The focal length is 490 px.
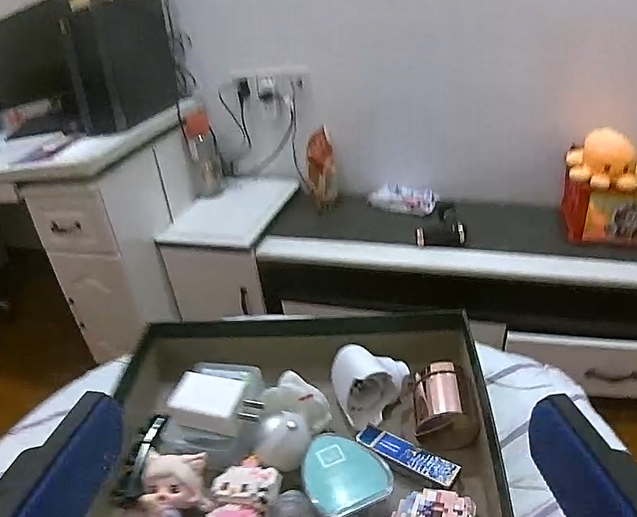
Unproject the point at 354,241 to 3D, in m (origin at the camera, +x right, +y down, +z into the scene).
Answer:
(0.092, -0.042, 1.234)

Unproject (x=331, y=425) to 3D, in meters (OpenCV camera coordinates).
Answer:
(0.010, 0.133, 0.371)

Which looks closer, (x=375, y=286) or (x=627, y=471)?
(x=627, y=471)

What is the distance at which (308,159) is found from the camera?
136.1 cm

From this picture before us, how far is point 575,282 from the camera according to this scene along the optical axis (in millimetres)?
1001

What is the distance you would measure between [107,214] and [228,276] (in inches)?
14.37

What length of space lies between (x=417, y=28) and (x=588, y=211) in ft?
2.137

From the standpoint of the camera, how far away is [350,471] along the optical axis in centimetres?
29.2

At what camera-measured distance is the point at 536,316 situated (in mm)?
1057

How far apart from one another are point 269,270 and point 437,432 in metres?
0.958

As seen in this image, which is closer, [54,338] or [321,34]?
[321,34]

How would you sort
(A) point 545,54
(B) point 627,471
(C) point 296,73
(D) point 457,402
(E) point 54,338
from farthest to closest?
(E) point 54,338 > (C) point 296,73 > (A) point 545,54 > (D) point 457,402 > (B) point 627,471

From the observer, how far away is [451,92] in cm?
124.6

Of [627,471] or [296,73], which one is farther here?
[296,73]

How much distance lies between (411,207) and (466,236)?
7.84 inches

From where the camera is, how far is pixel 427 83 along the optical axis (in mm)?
1252

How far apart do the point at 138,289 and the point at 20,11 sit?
1084mm

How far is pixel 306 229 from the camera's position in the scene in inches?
51.91

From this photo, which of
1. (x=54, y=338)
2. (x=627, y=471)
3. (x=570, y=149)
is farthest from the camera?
(x=54, y=338)

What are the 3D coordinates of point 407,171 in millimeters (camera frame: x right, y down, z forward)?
(262, -255, 1404)

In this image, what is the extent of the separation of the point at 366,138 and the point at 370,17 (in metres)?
0.355

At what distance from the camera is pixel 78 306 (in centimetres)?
133.9

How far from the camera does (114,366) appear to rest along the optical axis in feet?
1.496
